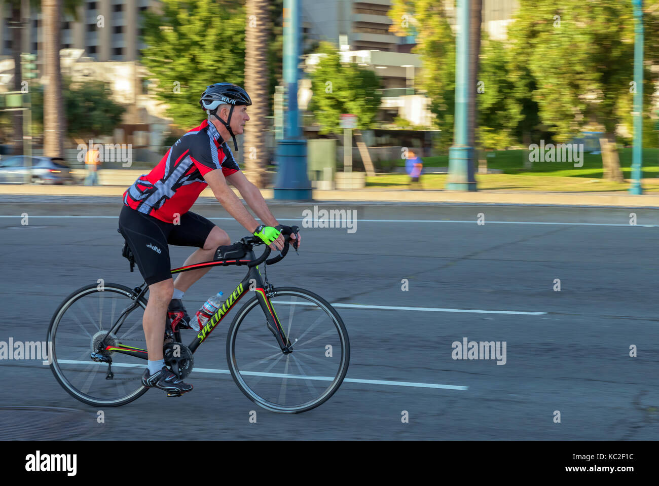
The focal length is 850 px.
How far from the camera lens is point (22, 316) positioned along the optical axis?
7883mm

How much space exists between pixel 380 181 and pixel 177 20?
1607 cm

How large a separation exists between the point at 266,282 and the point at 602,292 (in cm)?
531

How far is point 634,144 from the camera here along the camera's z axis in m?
21.9

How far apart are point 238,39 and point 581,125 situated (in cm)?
1888

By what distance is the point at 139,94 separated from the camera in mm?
70500

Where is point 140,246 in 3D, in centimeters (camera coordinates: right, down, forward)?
(-109, 2, 491)

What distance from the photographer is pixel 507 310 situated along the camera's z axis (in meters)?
8.16

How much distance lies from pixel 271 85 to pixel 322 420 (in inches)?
1712

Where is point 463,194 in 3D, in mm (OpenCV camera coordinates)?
(3169, -1138, 20203)

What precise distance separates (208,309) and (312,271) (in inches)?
215

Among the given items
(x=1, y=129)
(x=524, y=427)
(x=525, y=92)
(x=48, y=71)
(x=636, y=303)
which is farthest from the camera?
(x=1, y=129)

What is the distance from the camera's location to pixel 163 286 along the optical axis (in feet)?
16.2

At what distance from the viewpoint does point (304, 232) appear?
14.8 meters

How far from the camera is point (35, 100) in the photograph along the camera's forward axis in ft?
178

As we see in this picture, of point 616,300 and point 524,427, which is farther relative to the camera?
point 616,300

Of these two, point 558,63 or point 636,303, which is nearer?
point 636,303

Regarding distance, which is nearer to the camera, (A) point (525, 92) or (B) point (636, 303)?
(B) point (636, 303)

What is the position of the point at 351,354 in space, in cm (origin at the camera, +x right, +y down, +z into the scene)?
(17, 87, 662)

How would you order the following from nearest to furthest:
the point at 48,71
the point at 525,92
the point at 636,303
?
the point at 636,303 < the point at 48,71 < the point at 525,92

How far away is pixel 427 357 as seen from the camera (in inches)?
251

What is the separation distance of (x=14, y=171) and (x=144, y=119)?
3685 centimetres

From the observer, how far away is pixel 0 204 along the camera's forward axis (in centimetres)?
1972
